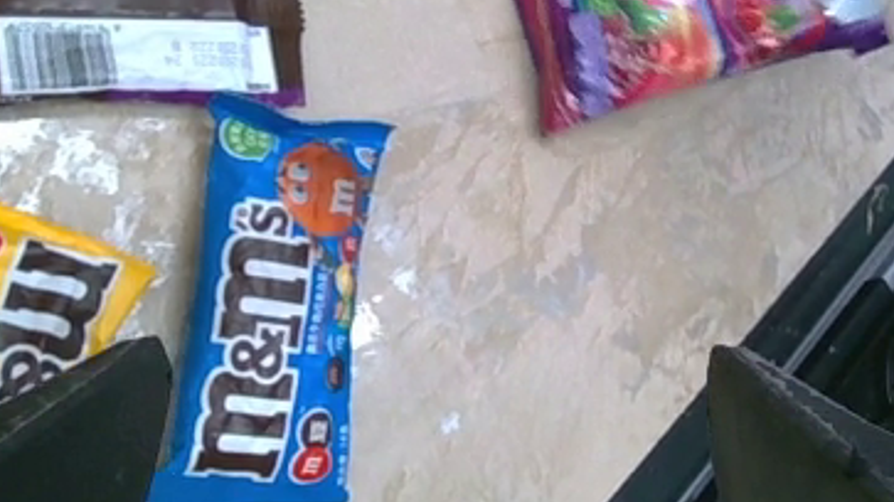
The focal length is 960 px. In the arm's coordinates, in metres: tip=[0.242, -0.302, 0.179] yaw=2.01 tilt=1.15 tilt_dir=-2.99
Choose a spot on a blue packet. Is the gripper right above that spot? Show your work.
Blue packet: at (264, 375)
Going straight down, the gripper lands at: (146, 391)
Error right in the picture ≈ 0.029 m
Error up in the picture ≈ 0.005 m
Picture right, in the arm's axes = (cos(yaw), sin(yaw)) = (cos(2.01), sin(2.01)) = (-0.425, 0.905)
Picture up, in the arm's axes = (-sin(yaw), cos(yaw)) = (-0.905, -0.425)
Move = error right * picture right + error up * picture up = 0.029 * (-0.425, 0.905) + 0.005 * (-0.905, -0.425) = (-0.017, 0.024) m
Target = tip + move = (0.242, -0.302) + (-0.017, 0.024) = (0.225, -0.278) m
Distance to move = sqrt((-0.017)^2 + 0.024^2) = 0.029 m
Lined up (within 0.02 m)? 0.029 >= 0.02, so no
